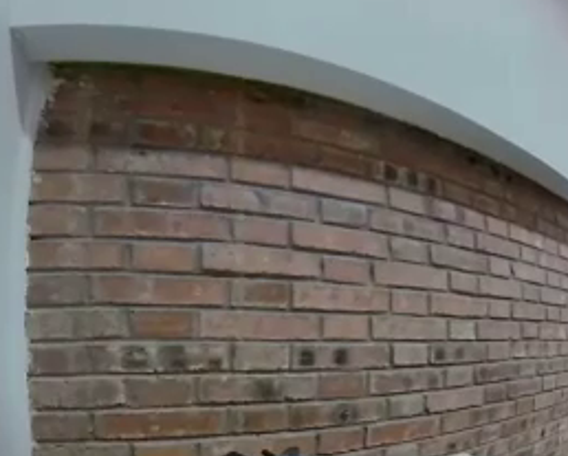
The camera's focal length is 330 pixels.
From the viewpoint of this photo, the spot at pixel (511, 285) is 93.6 cm away.
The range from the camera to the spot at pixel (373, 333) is 68.5 cm.
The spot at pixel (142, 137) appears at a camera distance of 58.9 cm.
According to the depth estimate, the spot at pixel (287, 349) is 59.6 cm from the camera.
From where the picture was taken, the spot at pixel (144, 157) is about 58.1 cm away.
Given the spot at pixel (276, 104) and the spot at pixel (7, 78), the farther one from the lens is the spot at pixel (276, 104).
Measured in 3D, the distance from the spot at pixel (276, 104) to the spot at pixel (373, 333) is 51.8 cm.
